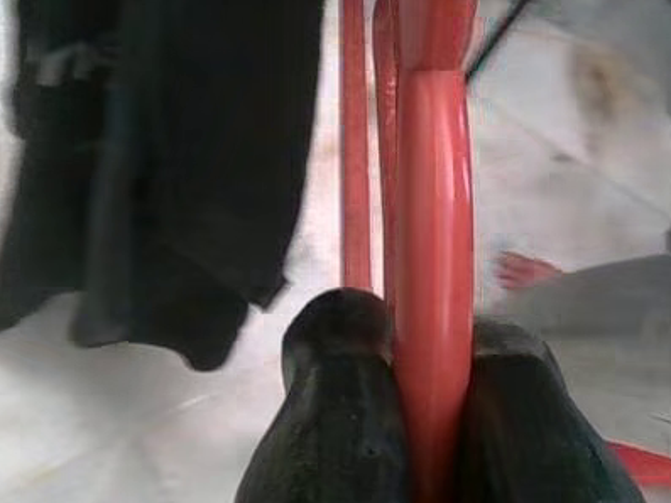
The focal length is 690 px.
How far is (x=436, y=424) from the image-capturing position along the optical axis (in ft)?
0.234

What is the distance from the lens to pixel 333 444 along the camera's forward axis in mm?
63

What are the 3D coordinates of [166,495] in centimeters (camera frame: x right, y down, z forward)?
(-17.5, 25.3, 70.7)

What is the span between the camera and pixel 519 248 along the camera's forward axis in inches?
39.50

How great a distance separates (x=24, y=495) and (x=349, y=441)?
27.90 inches

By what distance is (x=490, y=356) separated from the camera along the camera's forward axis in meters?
0.074

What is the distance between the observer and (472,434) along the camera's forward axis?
0.223 feet

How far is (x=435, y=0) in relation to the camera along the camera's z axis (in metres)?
0.067

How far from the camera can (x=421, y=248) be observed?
72mm

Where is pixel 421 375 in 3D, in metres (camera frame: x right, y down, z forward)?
(0.009, 0.013, 0.072)

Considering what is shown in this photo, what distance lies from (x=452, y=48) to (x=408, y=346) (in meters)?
0.032

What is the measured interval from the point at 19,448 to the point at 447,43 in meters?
0.723

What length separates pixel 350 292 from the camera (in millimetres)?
88

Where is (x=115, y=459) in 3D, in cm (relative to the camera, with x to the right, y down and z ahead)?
(-22.6, 21.5, 70.4)

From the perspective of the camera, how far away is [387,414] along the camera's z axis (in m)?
0.068

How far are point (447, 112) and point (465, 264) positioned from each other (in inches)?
0.64
